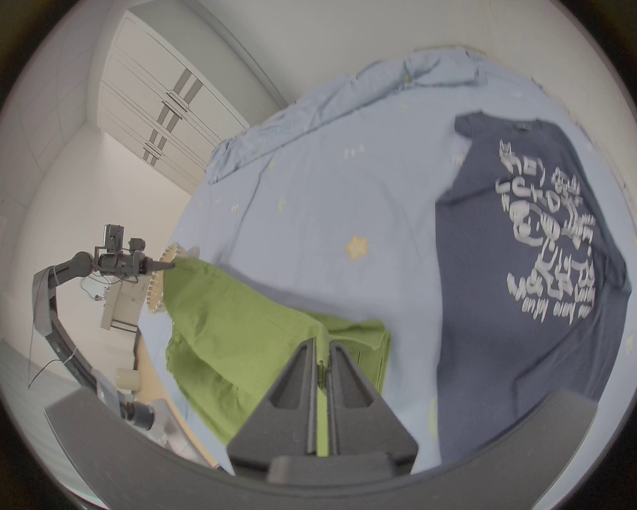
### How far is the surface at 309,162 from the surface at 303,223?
about 7.9 in

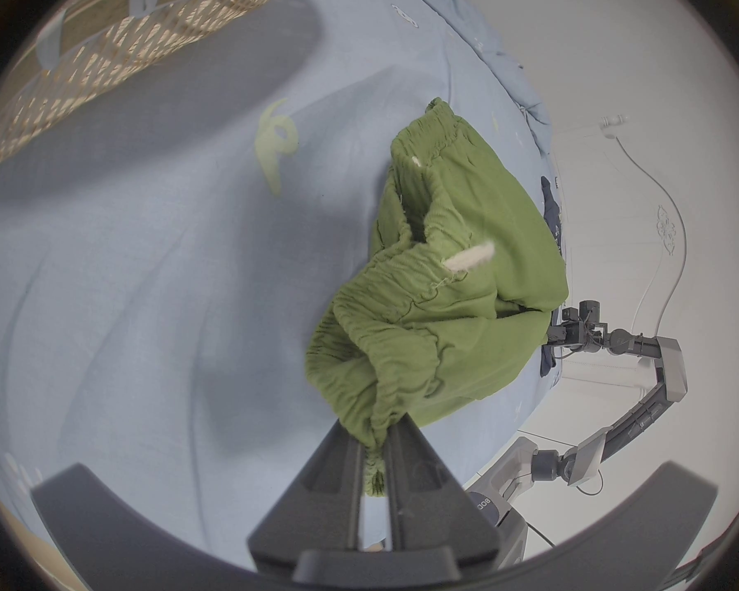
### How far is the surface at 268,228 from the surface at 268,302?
about 1.3 in

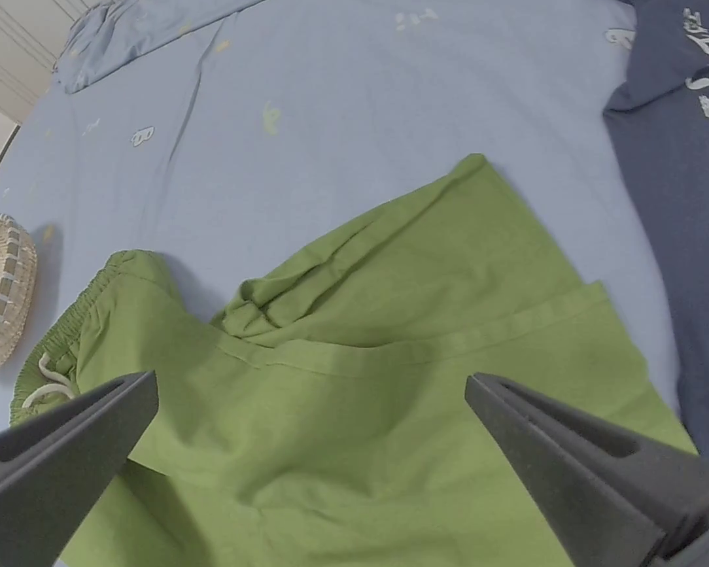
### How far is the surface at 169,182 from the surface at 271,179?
about 5.7 in

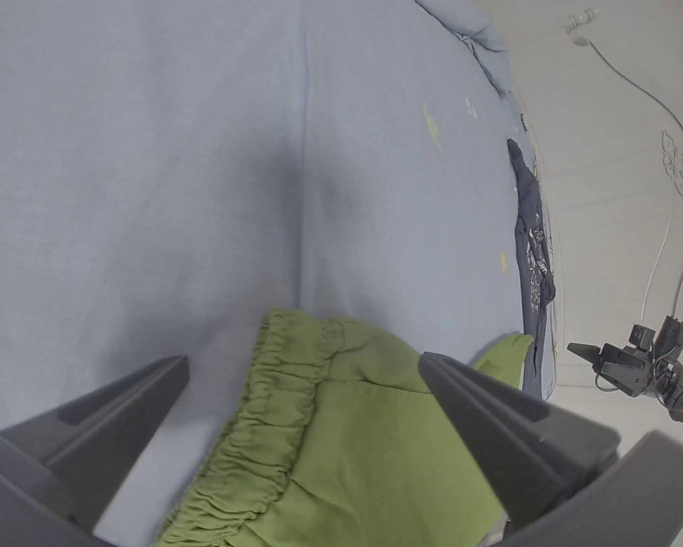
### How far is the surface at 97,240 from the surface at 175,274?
about 1.2 in

